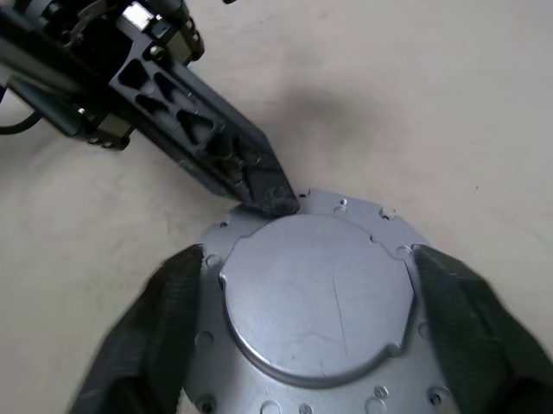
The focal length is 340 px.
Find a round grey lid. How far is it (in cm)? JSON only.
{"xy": [320, 299], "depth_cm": 8.8}
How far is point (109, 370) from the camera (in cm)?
6.1
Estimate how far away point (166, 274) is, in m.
0.085
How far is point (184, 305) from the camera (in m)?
0.082
